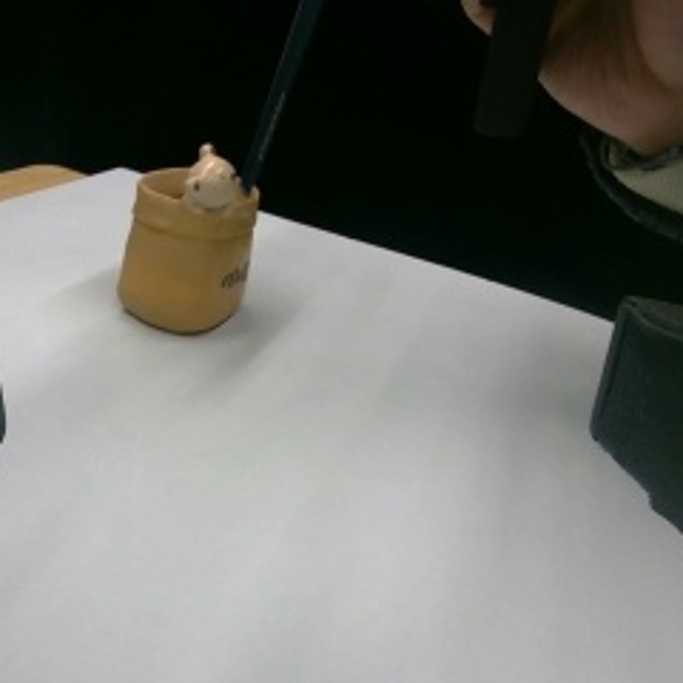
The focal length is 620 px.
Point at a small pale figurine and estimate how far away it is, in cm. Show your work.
Position in the image: (214, 183)
Edge pixels: (187, 204), (230, 162)
Size in the image = √((230 − 187)² + (204 − 162)²) = 60 px
Actual size ≈ 3.1 cm
Depth = focal length × actual size / size in the image = 620 × 3.1 / 60 = 32.0 cm
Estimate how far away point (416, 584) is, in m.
0.23
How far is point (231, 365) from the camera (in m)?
0.35
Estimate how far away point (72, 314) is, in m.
0.37
